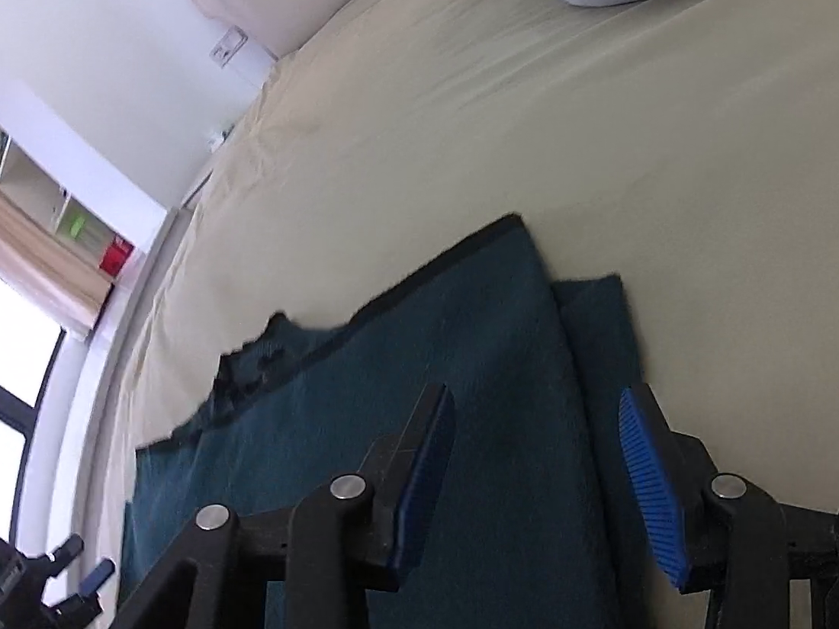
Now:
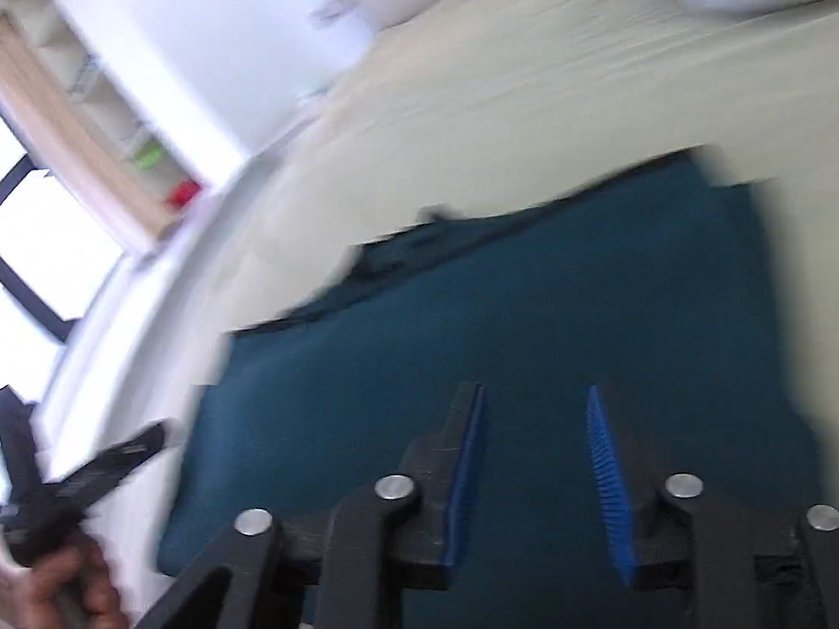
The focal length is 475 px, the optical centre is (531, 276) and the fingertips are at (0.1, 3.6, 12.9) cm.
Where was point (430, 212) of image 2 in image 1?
[277, 319]
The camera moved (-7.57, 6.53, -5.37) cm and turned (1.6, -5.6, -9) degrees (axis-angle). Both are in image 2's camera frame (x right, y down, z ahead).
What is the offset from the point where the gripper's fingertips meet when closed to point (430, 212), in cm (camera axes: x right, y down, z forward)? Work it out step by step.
In image 1: (277, 319)
Lens distortion: too large to triangulate
Depth by eye ≈ 36.9 cm
Right of the camera ≈ -8.0 cm
Down from the camera ≈ -5.1 cm
From the fingertips = (right, down, depth) - fingertips = (-8.0, -5.1, 36.9) - (0.1, 3.6, 12.9) = (-8.1, -8.7, 24.0) cm
Is that point where the fingertips would close? no
